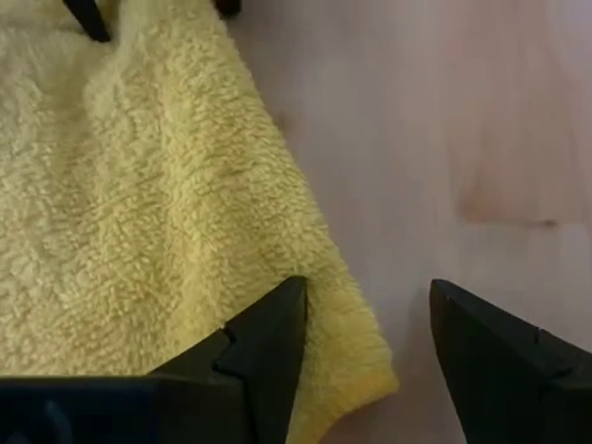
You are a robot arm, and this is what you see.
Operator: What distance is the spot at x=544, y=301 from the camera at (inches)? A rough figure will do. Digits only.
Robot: 4
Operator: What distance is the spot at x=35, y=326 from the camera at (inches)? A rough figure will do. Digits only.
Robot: 4
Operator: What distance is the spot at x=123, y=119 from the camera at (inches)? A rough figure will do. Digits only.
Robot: 5
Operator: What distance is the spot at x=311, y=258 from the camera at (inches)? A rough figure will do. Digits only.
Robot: 4
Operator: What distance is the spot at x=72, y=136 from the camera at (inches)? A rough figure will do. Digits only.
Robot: 5
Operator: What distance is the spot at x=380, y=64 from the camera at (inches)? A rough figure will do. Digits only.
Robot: 5
